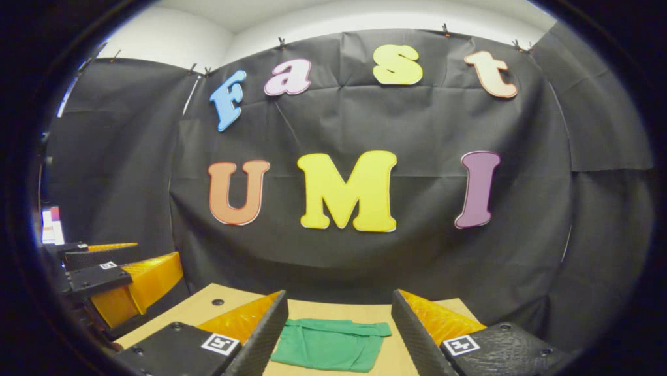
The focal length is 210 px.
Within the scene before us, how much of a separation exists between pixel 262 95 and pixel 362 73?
46.6 centimetres

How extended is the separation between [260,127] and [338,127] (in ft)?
1.133

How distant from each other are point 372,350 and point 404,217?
50.6cm

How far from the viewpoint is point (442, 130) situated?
0.675 m

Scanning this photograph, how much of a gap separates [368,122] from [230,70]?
0.950m

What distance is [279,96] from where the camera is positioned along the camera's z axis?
0.831 meters

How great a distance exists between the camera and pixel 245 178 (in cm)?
81.7

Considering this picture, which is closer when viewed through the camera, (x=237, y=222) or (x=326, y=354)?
(x=326, y=354)

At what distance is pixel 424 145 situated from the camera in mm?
687

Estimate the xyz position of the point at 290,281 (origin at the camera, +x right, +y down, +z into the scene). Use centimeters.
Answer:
(-18.2, 43.4, 77.3)

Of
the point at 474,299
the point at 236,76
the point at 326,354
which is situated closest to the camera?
the point at 326,354

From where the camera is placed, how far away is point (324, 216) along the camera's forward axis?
74.8cm

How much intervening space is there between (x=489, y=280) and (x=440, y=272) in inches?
9.54

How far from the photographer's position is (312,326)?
0.542 meters

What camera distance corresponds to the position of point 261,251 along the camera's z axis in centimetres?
78.5

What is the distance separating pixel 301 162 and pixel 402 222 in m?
0.447

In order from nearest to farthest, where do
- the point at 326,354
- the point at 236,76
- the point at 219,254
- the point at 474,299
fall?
the point at 326,354
the point at 474,299
the point at 219,254
the point at 236,76

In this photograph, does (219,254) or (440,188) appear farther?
(219,254)

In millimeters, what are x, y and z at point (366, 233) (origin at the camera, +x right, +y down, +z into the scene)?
(116, 179, 713)

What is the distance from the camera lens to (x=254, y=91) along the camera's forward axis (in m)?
0.876

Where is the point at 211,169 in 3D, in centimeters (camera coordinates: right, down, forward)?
(-56.6, -10.7, 84.6)

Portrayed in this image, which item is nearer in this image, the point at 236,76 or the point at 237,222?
the point at 237,222

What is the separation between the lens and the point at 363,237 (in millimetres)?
714
